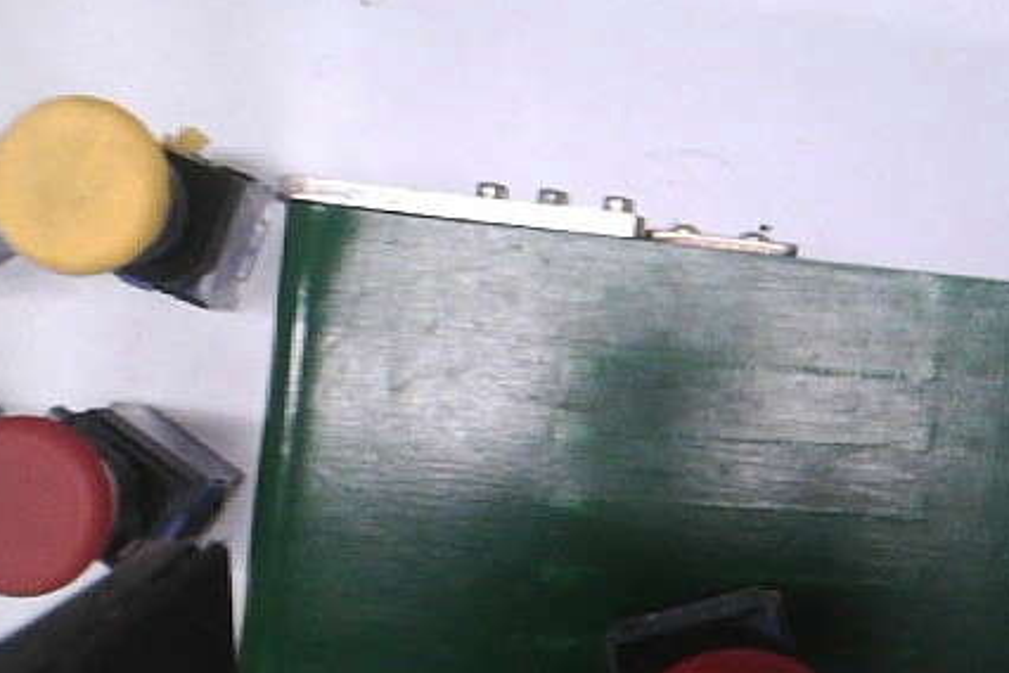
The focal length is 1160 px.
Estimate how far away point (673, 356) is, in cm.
24.8
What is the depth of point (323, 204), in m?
0.25
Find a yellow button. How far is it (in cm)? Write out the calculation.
Location: (79, 171)
Edges: (78, 95), (78, 273)
Size in pixels = 273 − 95 = 178 px
Real size ≈ 3.7 cm
Distance = focal length × real size / size in pixels = 1160 × 3.7 / 178 = 24.1 cm
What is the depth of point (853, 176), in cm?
31.7
